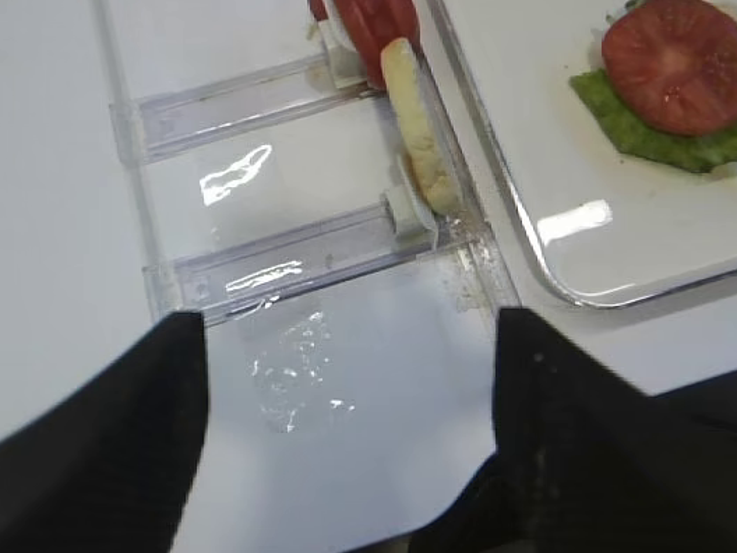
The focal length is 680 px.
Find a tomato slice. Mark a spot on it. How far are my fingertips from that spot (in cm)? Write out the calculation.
Where the fingertips would meet: pixel (352, 357), depth ≈ 12.1 cm
Tomato slice: pixel (684, 64), depth ≈ 35.1 cm
Forward = object depth - fingertip depth = 35.1 - 12.1 = 23.0 cm
Right of the fingertips ≈ 17.1 cm
Down from the fingertips ≈ -9.6 cm
Total distance = √(forward² + right² + down²) = √(23.0² + 17.1² + (-9.6)²) = 30.2 cm
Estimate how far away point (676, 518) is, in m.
0.060
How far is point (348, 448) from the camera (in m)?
0.337
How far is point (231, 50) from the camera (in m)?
0.414
